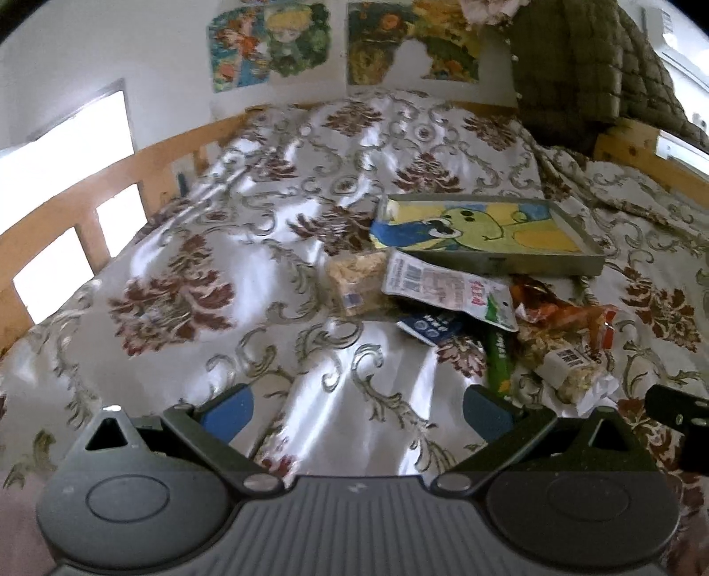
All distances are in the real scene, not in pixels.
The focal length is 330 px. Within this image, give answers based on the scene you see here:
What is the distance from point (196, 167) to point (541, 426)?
86.7 cm

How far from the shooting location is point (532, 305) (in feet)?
1.156

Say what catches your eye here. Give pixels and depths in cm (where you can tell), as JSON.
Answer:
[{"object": "shallow grey tray", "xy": [545, 266], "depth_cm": 40.5}, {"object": "white pouch", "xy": [448, 290], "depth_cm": 35.8}, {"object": "quilted olive jacket", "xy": [590, 67]}, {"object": "cereal bar", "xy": [567, 366], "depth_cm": 26.0}, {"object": "dark blue packet", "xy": [428, 328], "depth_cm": 31.9}, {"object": "orange bag", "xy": [563, 310], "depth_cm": 31.7}]

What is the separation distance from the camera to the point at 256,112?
3.276 feet

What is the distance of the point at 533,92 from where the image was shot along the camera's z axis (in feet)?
2.572

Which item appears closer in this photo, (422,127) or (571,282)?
(571,282)

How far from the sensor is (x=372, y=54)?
99.7cm

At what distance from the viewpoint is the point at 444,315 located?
0.343m

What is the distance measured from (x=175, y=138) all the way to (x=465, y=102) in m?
1.091

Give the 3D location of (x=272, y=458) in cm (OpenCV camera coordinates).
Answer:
(-6.0, 10.5, 20.7)

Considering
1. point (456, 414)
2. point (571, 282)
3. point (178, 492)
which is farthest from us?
point (571, 282)

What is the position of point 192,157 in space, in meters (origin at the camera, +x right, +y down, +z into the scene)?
(-0.407, -0.367, 0.669)

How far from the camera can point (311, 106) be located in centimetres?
110.6

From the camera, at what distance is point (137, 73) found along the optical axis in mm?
947

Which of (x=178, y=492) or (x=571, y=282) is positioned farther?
(x=571, y=282)

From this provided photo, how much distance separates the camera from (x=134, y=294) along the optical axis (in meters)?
0.334

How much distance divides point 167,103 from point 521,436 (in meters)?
1.635

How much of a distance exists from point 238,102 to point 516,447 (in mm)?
1463
